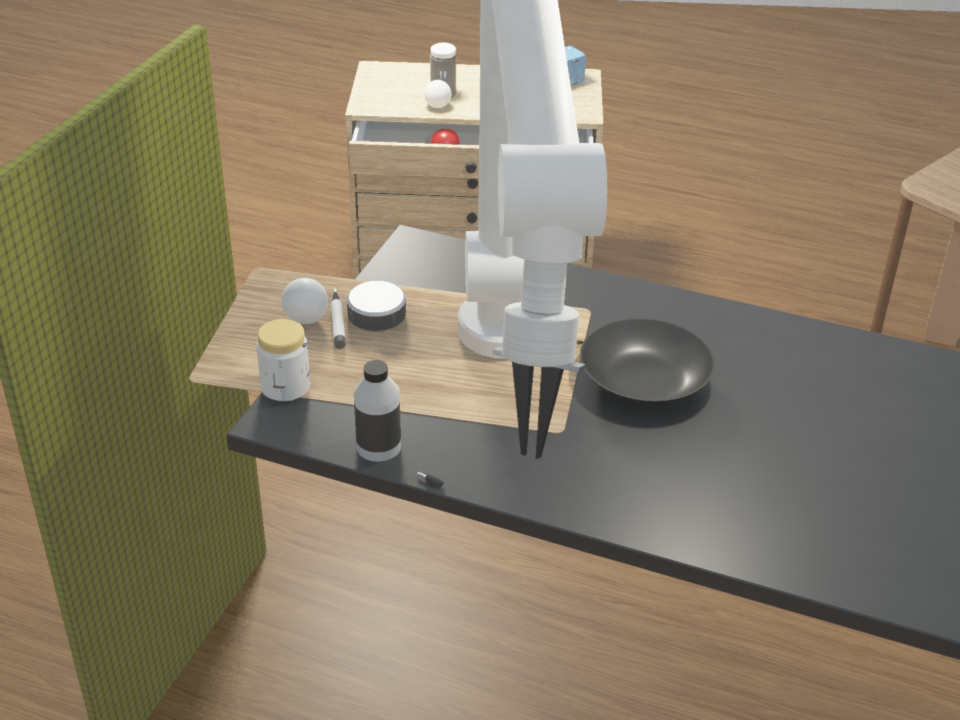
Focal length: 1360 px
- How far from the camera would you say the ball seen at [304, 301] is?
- Roughly 1.91 m.
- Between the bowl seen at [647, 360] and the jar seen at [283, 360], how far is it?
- ~0.51 m
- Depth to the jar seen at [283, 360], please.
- 1.77 m, roughly.
